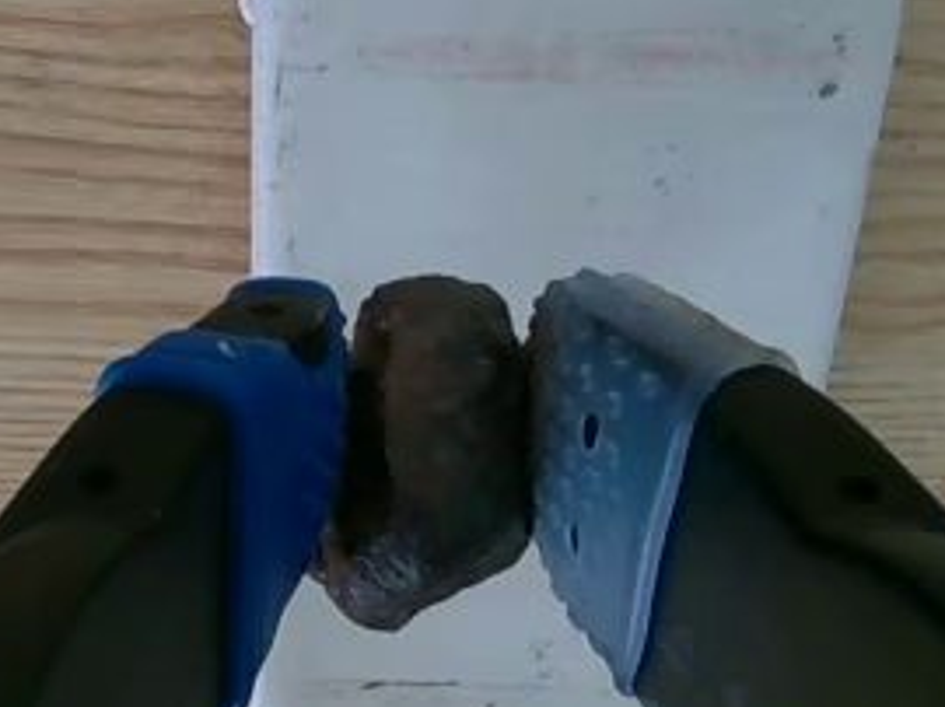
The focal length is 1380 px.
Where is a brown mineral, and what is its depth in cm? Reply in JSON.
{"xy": [425, 453], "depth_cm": 13.2}
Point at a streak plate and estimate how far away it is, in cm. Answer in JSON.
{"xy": [575, 131], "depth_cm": 13.2}
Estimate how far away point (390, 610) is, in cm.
14.2
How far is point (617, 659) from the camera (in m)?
0.127
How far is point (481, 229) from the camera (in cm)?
13.6
